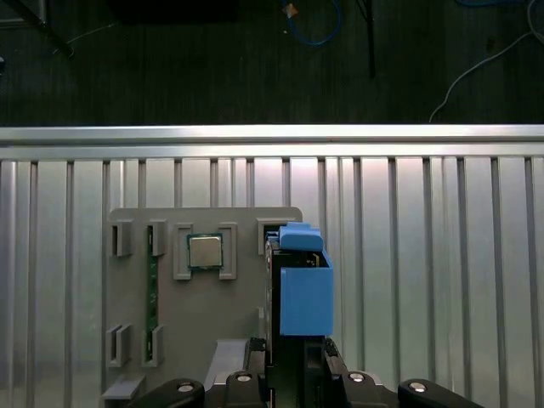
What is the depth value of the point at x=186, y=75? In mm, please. 1183mm.
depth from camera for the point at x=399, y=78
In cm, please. 121.4cm.
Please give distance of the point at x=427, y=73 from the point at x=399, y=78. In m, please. 0.112m.
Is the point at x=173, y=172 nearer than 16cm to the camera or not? No.
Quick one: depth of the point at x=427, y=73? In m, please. 1.221m.
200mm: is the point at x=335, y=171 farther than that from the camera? Yes.
